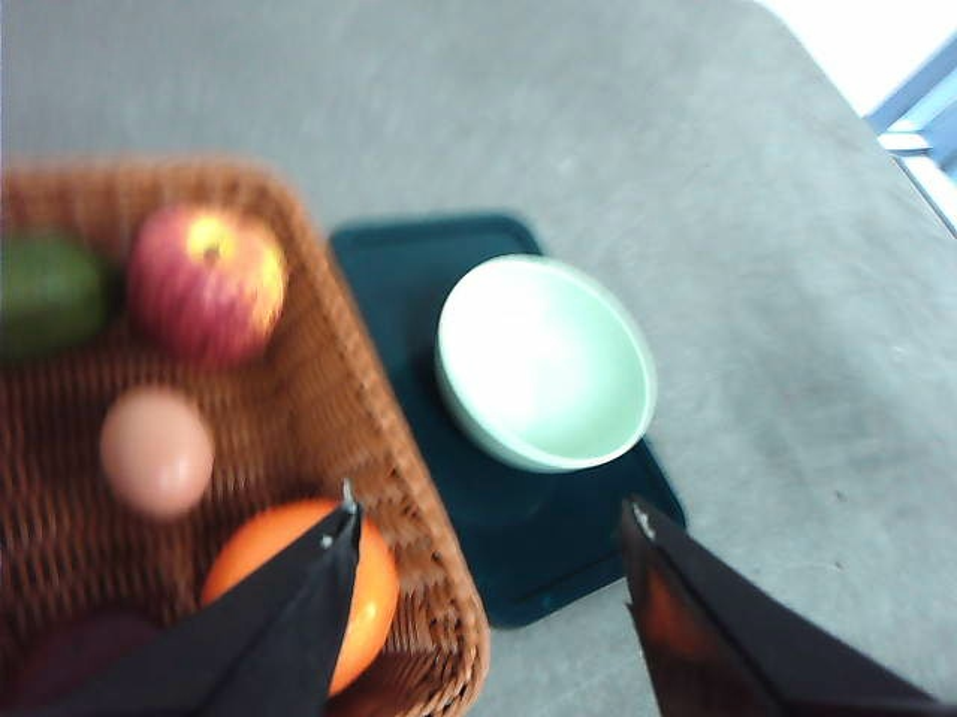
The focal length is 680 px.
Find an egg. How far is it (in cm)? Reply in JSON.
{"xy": [154, 436], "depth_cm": 29.2}
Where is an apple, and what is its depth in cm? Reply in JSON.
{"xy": [207, 265], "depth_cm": 30.8}
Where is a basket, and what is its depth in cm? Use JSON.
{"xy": [304, 418], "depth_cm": 35.8}
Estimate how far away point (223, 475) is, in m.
0.334
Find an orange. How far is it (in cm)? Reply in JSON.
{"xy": [274, 529], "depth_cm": 27.9}
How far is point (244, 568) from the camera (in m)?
0.269
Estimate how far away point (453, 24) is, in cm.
63.1
